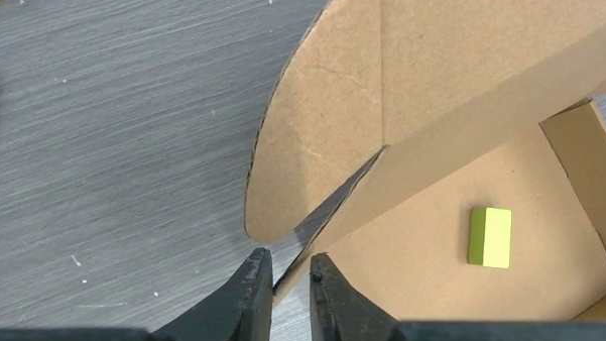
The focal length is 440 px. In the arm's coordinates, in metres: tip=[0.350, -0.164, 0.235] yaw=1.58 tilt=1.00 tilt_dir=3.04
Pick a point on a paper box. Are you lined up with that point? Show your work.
Paper box: at (458, 54)
Going straight down, the gripper lands at: (250, 257)
Gap right in the image ≈ 0.042 m
Gap up in the image ≈ 0.055 m
Image right, in the arm's axes = (cos(yaw), sin(yaw)) = (cos(1.58), sin(1.58)) = (-0.009, 1.000)
Image up, in the arm's axes = (-sin(yaw), cos(yaw)) = (-1.000, -0.009)
Move = gap right × image right + gap up × image up = 0.042 × (-0.009, 1.000) + 0.055 × (-1.000, -0.009) = (-0.055, 0.042) m
New position = tip + move = (0.350, -0.164) + (-0.055, 0.042) = (0.295, -0.122) m
Length of the move = √((-0.055)² + 0.042²) = 0.069 m
Lined up (within 0.02 m)? 0.069 ≥ 0.02, so no
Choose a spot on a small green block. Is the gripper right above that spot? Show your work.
Small green block: at (490, 219)
Going straight down, the gripper lands at: (250, 257)
Gap right in the image ≈ 0.201 m
Gap up in the image ≈ 0.031 m
Image right, in the arm's axes = (cos(yaw), sin(yaw)) = (cos(1.58), sin(1.58)) = (-0.009, 1.000)
Image up, in the arm's axes = (-sin(yaw), cos(yaw)) = (-1.000, -0.009)
Move = gap right × image right + gap up × image up = 0.201 × (-0.009, 1.000) + 0.031 × (-1.000, -0.009) = (-0.033, 0.201) m
New position = tip + move = (0.350, -0.164) + (-0.033, 0.201) = (0.317, 0.037) m
Length of the move = √((-0.033)² + 0.201²) = 0.204 m
Lined up (within 0.02 m)? 0.204 ≥ 0.02, so no
